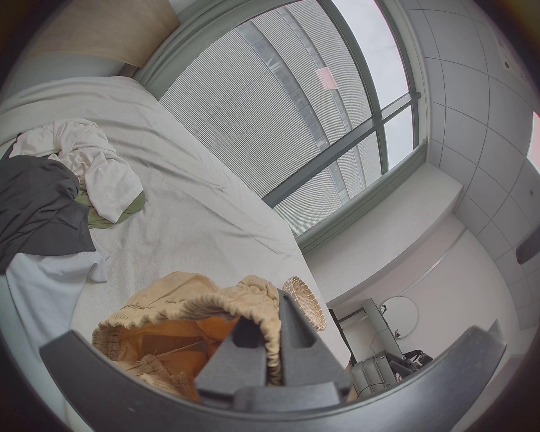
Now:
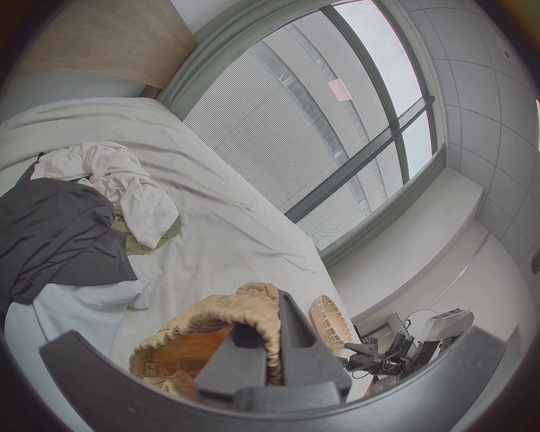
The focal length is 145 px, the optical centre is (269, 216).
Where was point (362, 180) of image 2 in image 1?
[343, 170]
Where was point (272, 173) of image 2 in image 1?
[250, 156]
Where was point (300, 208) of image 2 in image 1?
[277, 193]
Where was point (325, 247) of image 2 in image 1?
[302, 233]
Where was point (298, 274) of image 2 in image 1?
[270, 256]
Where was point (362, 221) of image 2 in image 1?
[339, 208]
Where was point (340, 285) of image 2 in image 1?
[315, 270]
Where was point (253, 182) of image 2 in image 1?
[230, 164]
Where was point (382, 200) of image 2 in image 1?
[360, 190]
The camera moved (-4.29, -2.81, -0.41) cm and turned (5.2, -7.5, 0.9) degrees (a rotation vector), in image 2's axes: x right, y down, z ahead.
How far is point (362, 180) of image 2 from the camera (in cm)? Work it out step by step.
In image 1: (343, 170)
Lens distortion: too large to triangulate
Depth ≈ 137.3 cm
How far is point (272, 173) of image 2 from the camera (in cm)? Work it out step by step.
In image 1: (250, 156)
Lens distortion: small
Without the rotation = (250, 156) rotated by (-5.2, 7.5, -0.9) degrees = (269, 171)
Parallax in x = 269 - 272 = -3 px, too small to triangulate
Depth ≈ 128.2 cm
